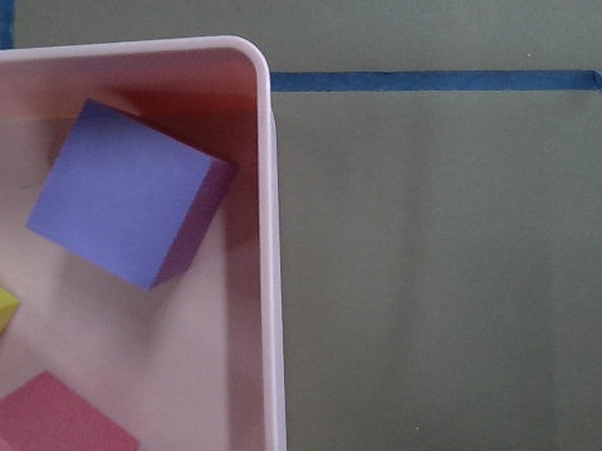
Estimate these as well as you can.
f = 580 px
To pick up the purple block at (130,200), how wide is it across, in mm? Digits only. 76
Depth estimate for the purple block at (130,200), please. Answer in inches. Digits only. 9.6
